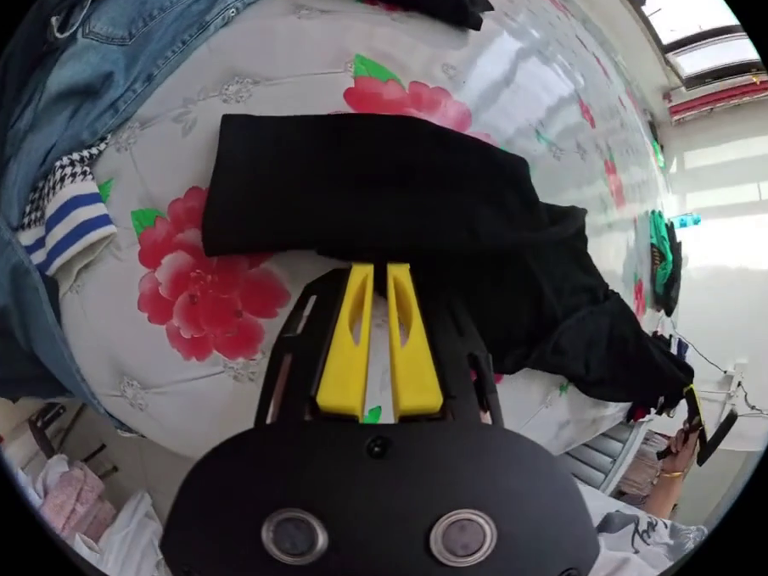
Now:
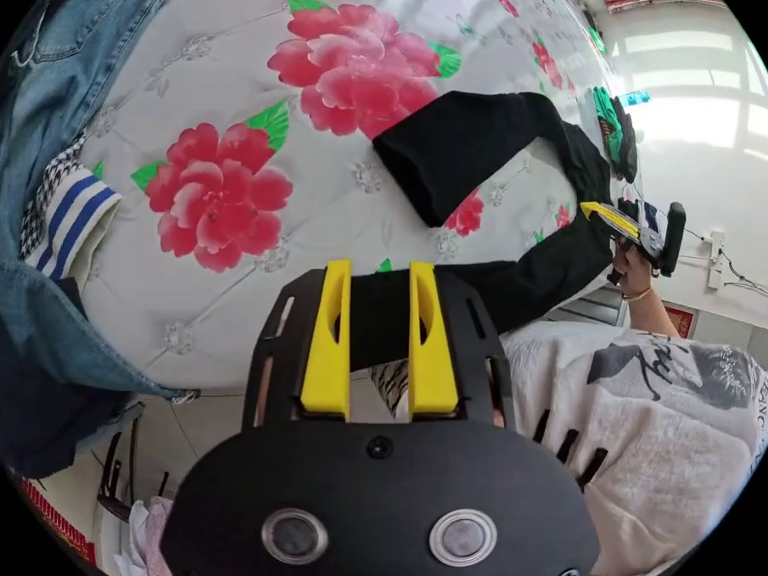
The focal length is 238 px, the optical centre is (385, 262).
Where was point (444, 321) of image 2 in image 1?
moved
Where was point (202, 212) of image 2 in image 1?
[185, 289]
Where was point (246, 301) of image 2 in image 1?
[206, 398]
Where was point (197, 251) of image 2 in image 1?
[169, 327]
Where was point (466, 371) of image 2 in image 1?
on the gripper
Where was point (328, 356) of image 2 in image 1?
moved
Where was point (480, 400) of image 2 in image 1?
on the gripper
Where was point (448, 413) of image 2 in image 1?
on the gripper
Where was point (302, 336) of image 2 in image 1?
on the gripper
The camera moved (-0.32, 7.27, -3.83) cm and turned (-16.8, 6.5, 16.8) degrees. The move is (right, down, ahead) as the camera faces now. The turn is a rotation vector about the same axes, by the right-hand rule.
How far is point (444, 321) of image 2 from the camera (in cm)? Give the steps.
Match in image 1: it moved, so can't triangulate
Depth ≈ 8.7 cm
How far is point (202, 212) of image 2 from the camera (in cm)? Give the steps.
Match in image 1: (185, 289)
Lens distortion: too large to triangulate
Depth ≈ 17.7 cm
